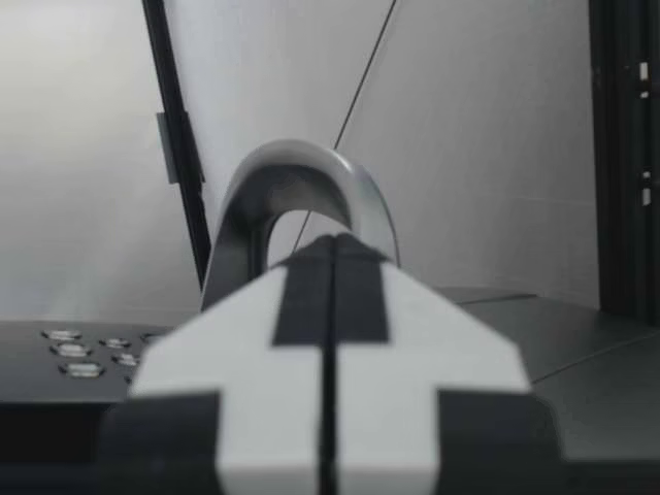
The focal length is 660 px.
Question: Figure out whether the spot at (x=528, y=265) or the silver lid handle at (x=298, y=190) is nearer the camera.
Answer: silver lid handle at (x=298, y=190)

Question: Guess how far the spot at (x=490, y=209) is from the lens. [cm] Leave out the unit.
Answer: 38.7

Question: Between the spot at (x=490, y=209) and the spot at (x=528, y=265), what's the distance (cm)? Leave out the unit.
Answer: 3.9

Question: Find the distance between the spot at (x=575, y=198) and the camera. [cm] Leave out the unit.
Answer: 33.5

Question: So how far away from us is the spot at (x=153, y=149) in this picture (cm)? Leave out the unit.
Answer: 76.5

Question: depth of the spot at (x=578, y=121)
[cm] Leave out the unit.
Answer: 32.2

